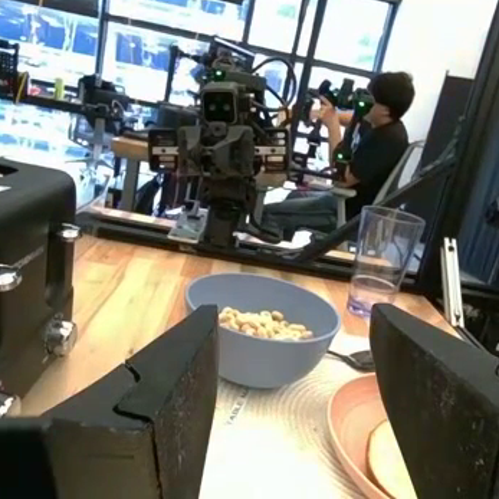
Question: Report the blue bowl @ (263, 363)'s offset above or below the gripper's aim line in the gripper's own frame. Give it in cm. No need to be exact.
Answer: You'd move 17 centimetres down.

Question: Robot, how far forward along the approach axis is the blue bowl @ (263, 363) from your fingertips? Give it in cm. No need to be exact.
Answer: Around 24 centimetres to go.

